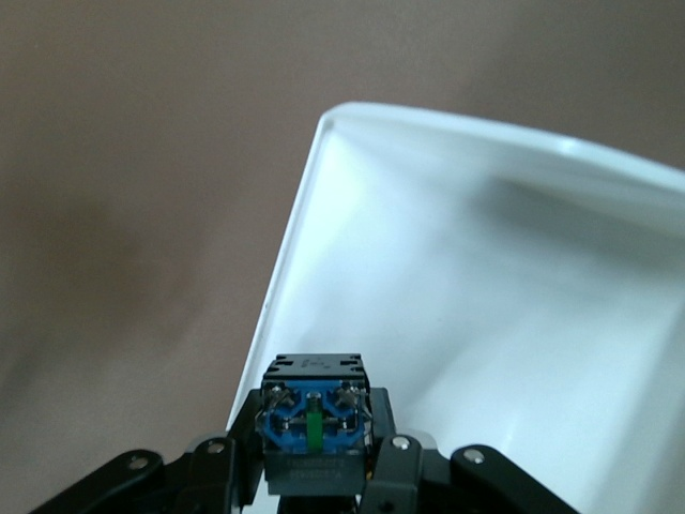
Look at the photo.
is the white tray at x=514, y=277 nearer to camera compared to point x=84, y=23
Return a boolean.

true

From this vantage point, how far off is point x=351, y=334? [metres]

Estimated at 0.310 m.

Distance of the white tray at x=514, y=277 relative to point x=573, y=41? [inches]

Estimated: 9.0 in.

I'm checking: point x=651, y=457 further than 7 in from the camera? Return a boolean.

true

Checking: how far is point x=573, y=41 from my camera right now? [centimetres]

About 36.3 cm.

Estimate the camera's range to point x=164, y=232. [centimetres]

It's about 38.6 cm away.

